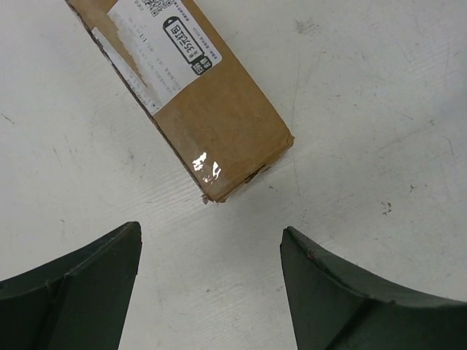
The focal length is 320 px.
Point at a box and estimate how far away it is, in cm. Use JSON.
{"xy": [206, 104], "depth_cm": 20.8}
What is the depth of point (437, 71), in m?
0.260
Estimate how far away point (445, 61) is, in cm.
25.9
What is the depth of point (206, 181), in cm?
20.9
